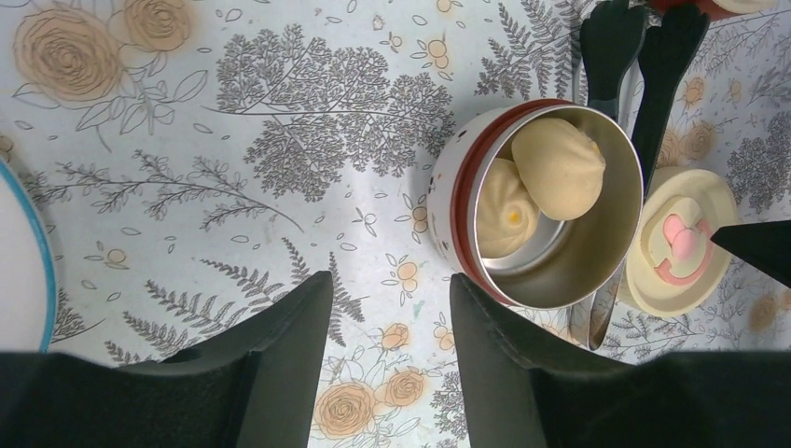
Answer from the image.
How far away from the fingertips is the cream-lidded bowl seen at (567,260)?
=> approximately 15.5 cm
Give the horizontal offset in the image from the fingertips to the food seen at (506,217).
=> 6.1 cm to the right
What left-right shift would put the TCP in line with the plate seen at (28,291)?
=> 17.4 cm to the left
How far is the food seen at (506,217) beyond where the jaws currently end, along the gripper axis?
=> approximately 6.3 cm
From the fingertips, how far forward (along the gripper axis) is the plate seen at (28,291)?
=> approximately 1.7 cm
